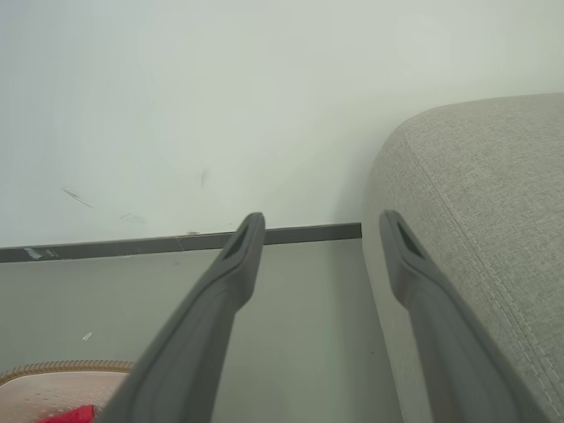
camera depth of the surface at [169, 39]: 38.5 cm.
the seat at [547, 205] vs the dark baseboard at [107, 249] nearer: The seat.
greater camera distance (the surface at [32, 396], the surface at [531, 17]): The surface at [32, 396].
closer to viewer the surface at [331, 227] vs the surface at [348, 399]: The surface at [348, 399].
the surface at [143, 133] distance from lens: 48.3 cm.
depth to the surface at [243, 330]: 51.3 cm.
